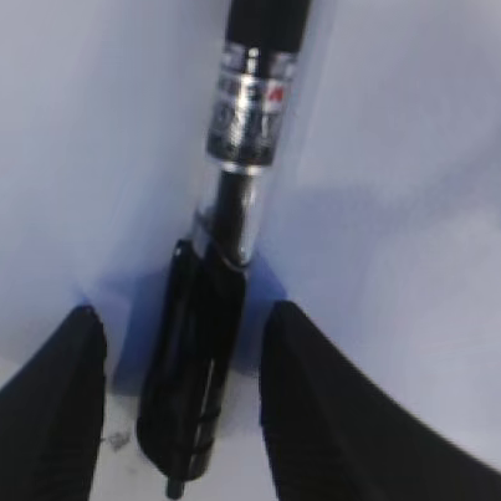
To center the gripper on the black pen near x=262, y=68, go left or right?
right
Q: Based on the wrist camera image, which vertical direction must the end effector shift to point directly at the black pen near x=262, y=68?
up
